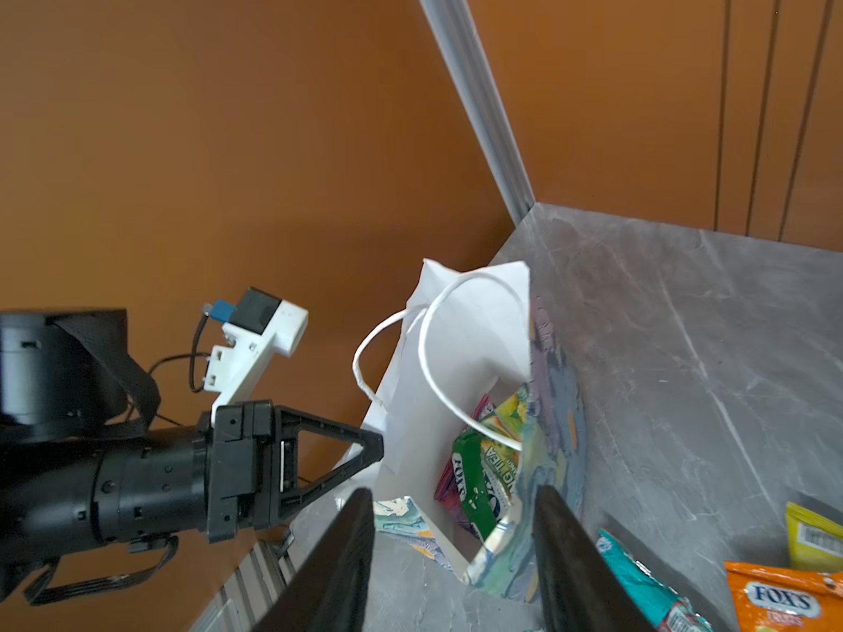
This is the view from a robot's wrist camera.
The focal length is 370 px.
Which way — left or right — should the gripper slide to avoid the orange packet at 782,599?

Left

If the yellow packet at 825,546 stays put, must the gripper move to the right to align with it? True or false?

True

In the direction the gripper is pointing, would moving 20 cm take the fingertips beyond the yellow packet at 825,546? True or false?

True

